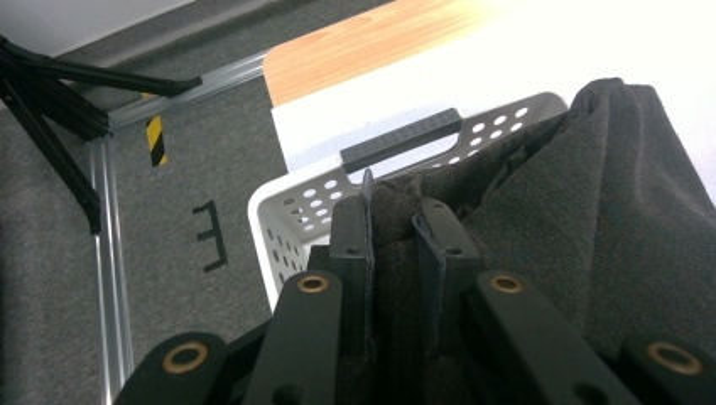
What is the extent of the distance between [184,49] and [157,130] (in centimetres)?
32.9

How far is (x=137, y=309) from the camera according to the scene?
1.008m

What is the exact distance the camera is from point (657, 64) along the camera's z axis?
0.311m

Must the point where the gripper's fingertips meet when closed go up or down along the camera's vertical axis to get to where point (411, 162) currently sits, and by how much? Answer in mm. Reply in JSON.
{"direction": "up", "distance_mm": 37}

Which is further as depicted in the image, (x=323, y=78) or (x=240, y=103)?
(x=240, y=103)

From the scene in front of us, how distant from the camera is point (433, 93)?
13.20 inches

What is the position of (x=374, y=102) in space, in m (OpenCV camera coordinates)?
(0.015, -0.094, 0.341)

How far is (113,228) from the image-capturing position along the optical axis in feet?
3.642

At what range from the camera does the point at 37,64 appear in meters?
0.957

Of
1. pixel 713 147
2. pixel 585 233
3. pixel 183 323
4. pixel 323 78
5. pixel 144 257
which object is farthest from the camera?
pixel 144 257

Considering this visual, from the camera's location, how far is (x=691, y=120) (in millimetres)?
290

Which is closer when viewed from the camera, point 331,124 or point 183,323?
point 331,124

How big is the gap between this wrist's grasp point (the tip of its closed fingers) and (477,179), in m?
0.075

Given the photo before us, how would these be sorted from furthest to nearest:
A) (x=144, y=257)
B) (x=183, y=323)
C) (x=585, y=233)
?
(x=144, y=257) → (x=183, y=323) → (x=585, y=233)

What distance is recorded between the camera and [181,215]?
1087 mm

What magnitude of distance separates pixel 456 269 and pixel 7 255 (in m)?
1.552

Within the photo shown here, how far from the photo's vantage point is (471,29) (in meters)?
0.379

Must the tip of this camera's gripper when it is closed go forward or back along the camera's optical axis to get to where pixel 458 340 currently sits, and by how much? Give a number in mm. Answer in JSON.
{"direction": "back", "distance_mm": 34}

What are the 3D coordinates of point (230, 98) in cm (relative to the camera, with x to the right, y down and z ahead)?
(-42.2, -34.6, 121.0)

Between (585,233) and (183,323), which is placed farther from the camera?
(183,323)

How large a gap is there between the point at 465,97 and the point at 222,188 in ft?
3.013

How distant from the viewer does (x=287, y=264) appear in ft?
0.808

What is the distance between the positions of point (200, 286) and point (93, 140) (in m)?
0.689

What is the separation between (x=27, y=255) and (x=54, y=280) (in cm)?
14.9

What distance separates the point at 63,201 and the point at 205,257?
57.1 cm

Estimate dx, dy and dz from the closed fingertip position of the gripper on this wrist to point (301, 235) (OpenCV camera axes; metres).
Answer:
(-0.054, 0.018, 0.173)

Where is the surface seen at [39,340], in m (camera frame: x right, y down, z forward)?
(-0.896, 0.386, 1.024)
